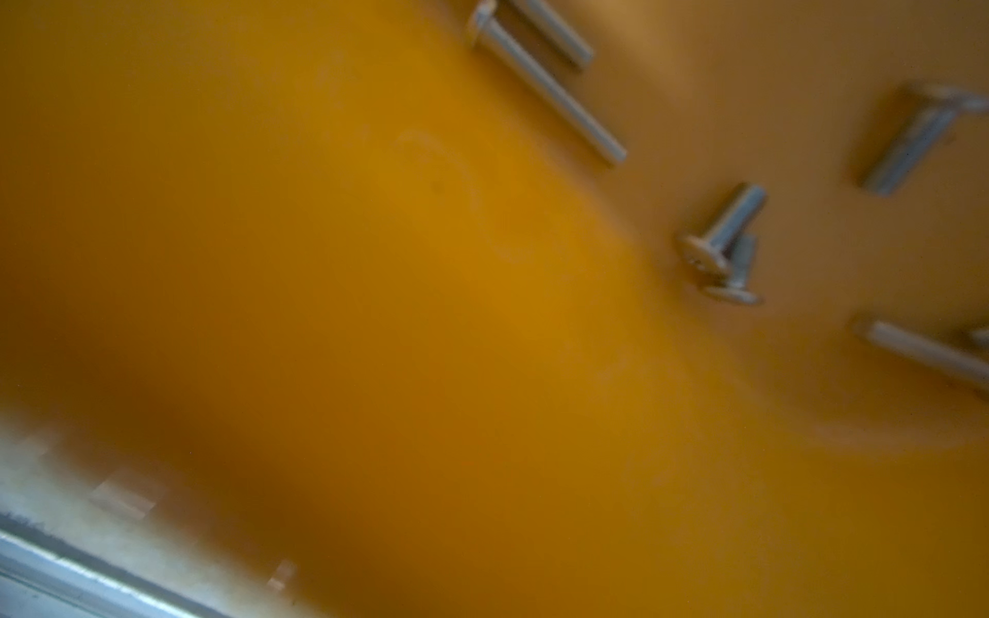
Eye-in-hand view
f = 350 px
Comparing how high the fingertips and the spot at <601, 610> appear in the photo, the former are higher.
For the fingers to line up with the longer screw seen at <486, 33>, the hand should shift 0.1 in left.
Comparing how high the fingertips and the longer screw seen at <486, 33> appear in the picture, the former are lower.
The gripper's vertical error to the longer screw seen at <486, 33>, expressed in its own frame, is 3.9 in up.
